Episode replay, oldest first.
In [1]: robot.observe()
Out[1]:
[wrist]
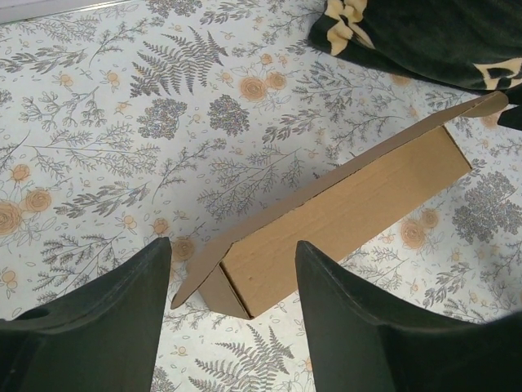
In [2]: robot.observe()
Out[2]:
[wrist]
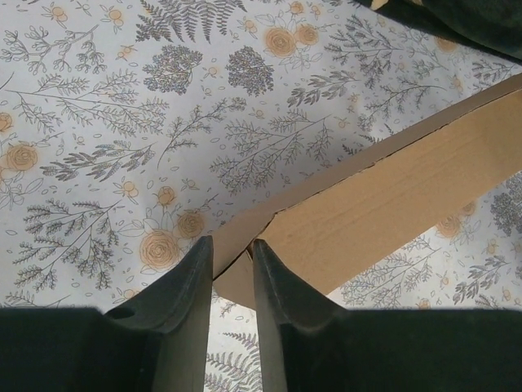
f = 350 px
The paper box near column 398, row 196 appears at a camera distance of 9 inches.
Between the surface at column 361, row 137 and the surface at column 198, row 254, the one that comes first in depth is the surface at column 198, row 254.
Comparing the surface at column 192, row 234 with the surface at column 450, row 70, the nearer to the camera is the surface at column 192, row 234.
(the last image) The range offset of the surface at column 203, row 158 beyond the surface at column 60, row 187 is 2 inches.
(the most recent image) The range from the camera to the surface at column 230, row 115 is 16 inches.
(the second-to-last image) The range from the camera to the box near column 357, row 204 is 12 inches.
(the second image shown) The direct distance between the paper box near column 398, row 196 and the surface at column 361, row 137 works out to 9 inches.
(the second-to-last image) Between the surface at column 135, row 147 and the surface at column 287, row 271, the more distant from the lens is the surface at column 135, row 147.
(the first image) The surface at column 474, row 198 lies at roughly 23 inches from the camera.
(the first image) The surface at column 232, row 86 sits 20 inches from the camera.
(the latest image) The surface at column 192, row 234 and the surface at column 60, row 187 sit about 5 inches from each other.
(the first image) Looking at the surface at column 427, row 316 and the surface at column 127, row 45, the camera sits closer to the surface at column 427, row 316.
